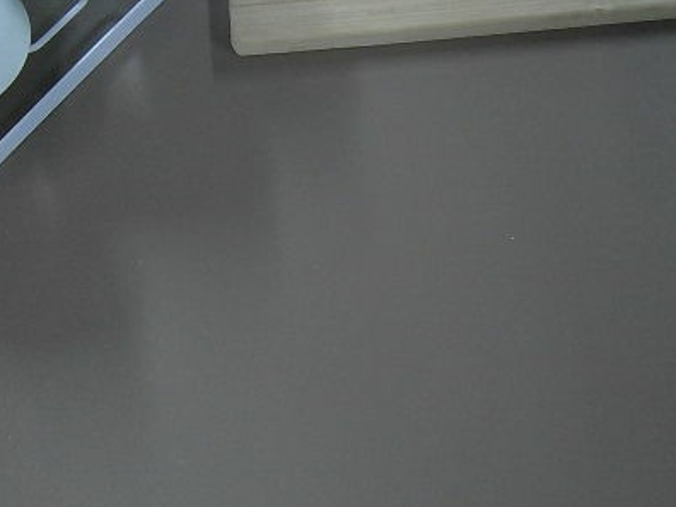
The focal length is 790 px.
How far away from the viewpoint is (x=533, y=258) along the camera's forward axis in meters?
0.395

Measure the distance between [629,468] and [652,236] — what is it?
114 mm

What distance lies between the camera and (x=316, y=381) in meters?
0.394

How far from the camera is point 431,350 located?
393 mm

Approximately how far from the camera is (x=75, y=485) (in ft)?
1.295

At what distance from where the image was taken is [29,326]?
1.327 feet

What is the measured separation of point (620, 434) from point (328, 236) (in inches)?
6.78

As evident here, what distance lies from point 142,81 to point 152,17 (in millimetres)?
34

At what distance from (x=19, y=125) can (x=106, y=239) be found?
7.3 centimetres

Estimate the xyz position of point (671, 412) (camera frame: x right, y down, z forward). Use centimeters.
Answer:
(16.2, 7.7, 38.4)

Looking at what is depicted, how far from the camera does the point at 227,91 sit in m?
0.412

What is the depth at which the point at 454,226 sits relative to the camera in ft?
1.308

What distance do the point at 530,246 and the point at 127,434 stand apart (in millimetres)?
222

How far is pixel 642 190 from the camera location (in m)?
0.396

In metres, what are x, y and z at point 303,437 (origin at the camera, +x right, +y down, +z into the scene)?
(-0.017, 0.091, 0.391)

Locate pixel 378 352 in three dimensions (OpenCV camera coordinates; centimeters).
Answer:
(2.0, 4.9, 39.4)

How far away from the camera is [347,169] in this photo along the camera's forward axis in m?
0.404

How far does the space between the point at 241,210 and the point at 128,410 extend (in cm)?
11.5
